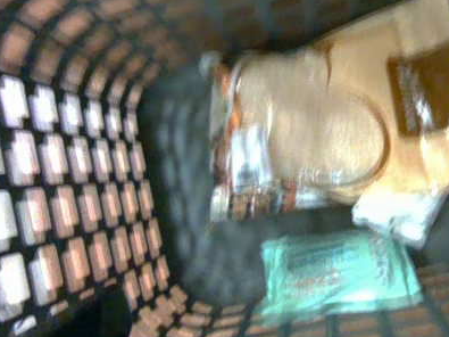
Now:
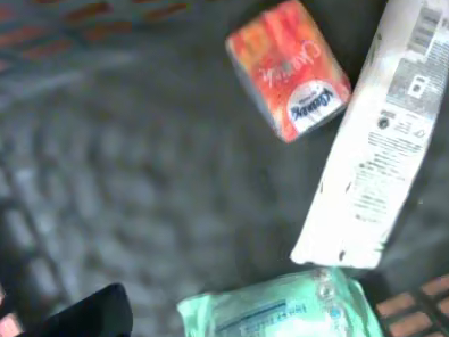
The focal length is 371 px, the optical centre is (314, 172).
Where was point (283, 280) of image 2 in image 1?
[344, 232]
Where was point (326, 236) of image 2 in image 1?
[381, 202]
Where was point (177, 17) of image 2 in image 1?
[298, 36]
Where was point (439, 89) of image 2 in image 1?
out of view
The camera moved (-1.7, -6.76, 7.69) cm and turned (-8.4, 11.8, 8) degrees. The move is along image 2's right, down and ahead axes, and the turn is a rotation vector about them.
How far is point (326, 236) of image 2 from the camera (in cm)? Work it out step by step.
Same point in image 1: (381, 202)
Lens distortion: small
Without the rotation = (381, 202) rotated by (8.4, -11.8, -8) degrees = (304, 143)
Parallax in y = 143 − 236 = -93 px
Pixels from centre = 143 − 172 = -29 px
Depth = (focal length × move down − pixels from centre × move ahead) ÷ parallax = (371 × (-6.76) − (-29) × 7.69) ÷ (-93) = (-2507.96 − (-223.01)) ÷ (-93) = -2284.95 ÷ (-93) = 24.6 cm
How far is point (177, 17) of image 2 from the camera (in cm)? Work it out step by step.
Same point in image 1: (298, 36)
Lens distortion: small
Without the rotation = (298, 36) rotated by (8.4, -11.8, -8) degrees = (191, -27)
Parallax in y = -27 − 17 = -44 px
Pixels from centre = -27 − 172 = -199 px
Depth = (focal length × move down − pixels from centre × move ahead) ÷ parallax = (371 × (-6.76) − (-199) × 7.69) ÷ (-44) = (-2507.96 − (-1530.31)) ÷ (-44) = -977.65 ÷ (-44) = 22.2 cm
